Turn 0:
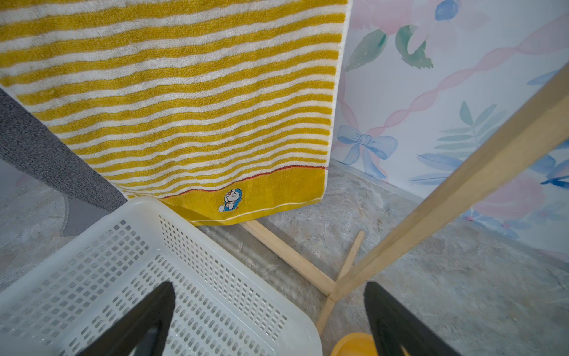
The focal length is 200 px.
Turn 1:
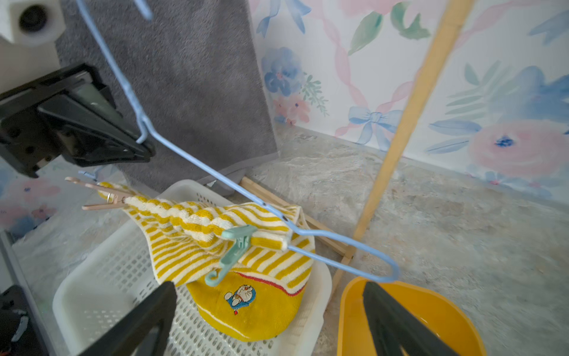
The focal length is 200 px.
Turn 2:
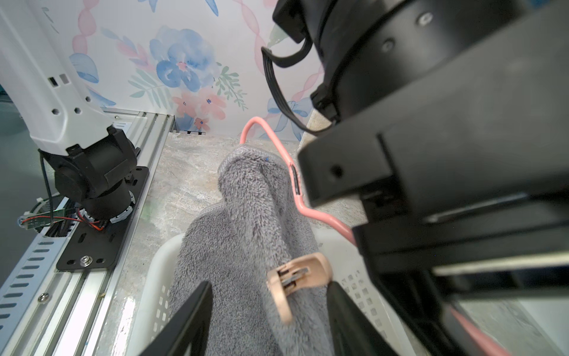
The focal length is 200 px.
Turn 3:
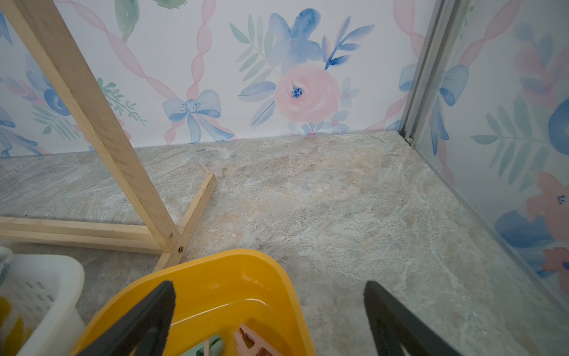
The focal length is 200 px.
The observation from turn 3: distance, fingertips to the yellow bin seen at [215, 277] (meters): 0.118
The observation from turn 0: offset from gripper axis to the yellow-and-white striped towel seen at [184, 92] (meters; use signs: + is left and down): [+0.099, -0.068]
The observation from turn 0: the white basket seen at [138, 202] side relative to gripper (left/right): left
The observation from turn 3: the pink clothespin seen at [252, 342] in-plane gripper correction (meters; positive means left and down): [+0.018, +0.112]
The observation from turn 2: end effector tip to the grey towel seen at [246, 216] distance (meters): 0.048
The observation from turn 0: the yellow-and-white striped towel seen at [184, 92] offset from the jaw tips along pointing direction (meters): 0.175
